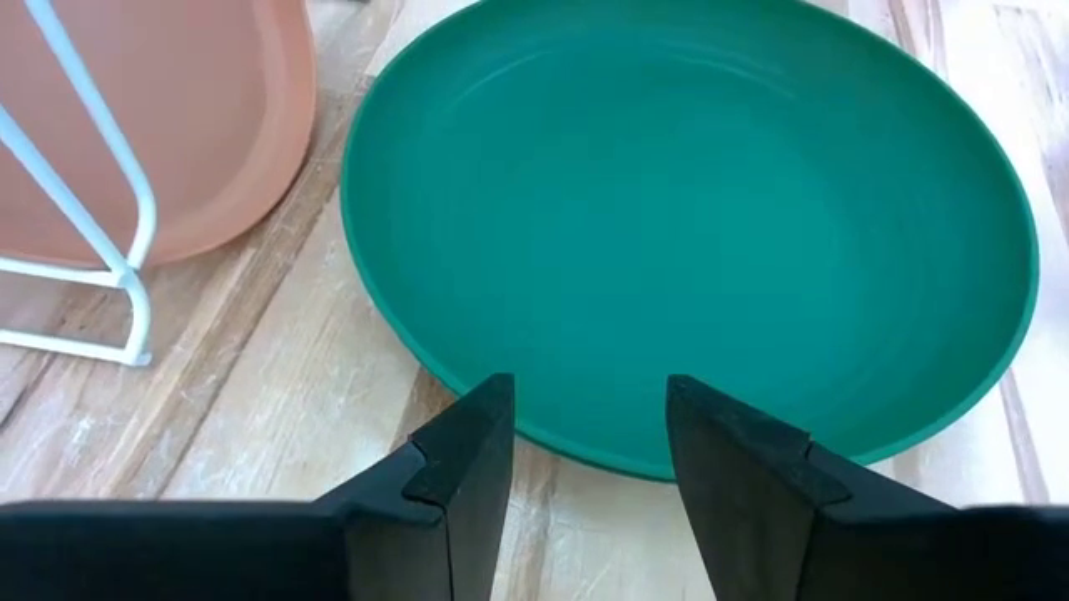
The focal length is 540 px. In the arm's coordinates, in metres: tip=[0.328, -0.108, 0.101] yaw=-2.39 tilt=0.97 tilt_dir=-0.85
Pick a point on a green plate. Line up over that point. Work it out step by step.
Green plate: pixel (673, 186)
Where the gripper would land: (555, 519)
Error right in the image ≈ 0.055 m
Error up in the image ≈ 0.144 m
Image right, in the arm's axes = (cos(yaw), sin(yaw)) = (cos(-2.39), sin(-2.39)) = (-0.731, -0.683)
Image up, in the arm's axes = (-sin(yaw), cos(yaw)) = (0.683, -0.731)
Move = error right * image right + error up * image up = 0.055 * (-0.731, -0.683) + 0.144 * (0.683, -0.731) = (0.058, -0.143) m
Goal = tip + move = (0.328, -0.108) + (0.058, -0.143) = (0.386, -0.251) m
Distance to move = sqrt(0.058^2 + (-0.143)^2) = 0.154 m
Lined up to begin with (within 0.02 m)? 0.154 >= 0.02, so no
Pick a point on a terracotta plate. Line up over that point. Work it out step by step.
Terracotta plate: pixel (202, 64)
Where the gripper would land: (555, 519)
Error right in the image ≈ -0.157 m
Error up in the image ≈ 0.174 m
Image right, in the arm's axes = (cos(yaw), sin(yaw)) = (cos(-2.39), sin(-2.39)) = (-0.731, -0.683)
Image up, in the arm's axes = (-sin(yaw), cos(yaw)) = (0.683, -0.731)
Move = error right * image right + error up * image up = -0.157 * (-0.731, -0.683) + 0.174 * (0.683, -0.731) = (0.234, -0.020) m
Goal = tip + move = (0.328, -0.108) + (0.234, -0.020) = (0.562, -0.128) m
Distance to move = sqrt(0.234^2 + (-0.020)^2) = 0.235 m
Lined up to begin with (within 0.02 m)? 0.235 >= 0.02, so no
